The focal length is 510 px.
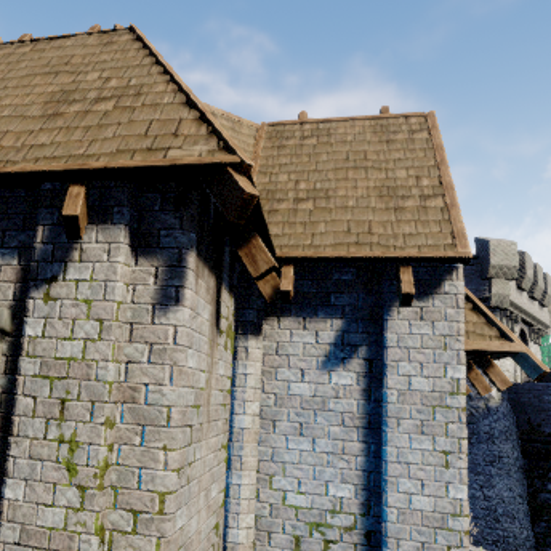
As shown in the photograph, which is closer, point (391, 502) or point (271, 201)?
point (391, 502)

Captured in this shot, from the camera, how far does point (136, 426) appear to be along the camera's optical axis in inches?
177

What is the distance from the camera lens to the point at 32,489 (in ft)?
13.9

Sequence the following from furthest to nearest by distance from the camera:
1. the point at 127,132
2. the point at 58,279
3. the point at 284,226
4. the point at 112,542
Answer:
the point at 284,226, the point at 127,132, the point at 58,279, the point at 112,542

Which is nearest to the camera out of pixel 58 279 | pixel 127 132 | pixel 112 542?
pixel 112 542

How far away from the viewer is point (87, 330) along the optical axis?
14.9 feet

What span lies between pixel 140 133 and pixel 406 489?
542 cm

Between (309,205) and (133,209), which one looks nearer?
(133,209)

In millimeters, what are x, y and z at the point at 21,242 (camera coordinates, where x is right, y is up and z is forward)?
(-2660, 352, 5032)

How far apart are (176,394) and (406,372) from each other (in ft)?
12.0

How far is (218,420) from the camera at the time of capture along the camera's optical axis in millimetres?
6370

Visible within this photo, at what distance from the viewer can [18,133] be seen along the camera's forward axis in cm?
528

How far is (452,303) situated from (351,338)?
1374 mm

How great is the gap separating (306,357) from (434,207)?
2844mm

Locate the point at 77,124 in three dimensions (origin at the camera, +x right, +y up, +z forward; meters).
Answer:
(-2.12, 1.62, 5.29)

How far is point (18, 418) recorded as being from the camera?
173 inches

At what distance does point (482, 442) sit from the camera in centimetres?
2548

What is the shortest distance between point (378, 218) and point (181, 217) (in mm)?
3695

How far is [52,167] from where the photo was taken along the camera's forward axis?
4.59 m

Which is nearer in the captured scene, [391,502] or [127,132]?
[127,132]

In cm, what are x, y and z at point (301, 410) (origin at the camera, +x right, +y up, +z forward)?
(34, -192, 733)

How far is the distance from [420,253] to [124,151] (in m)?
4.13

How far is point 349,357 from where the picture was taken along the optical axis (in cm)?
745
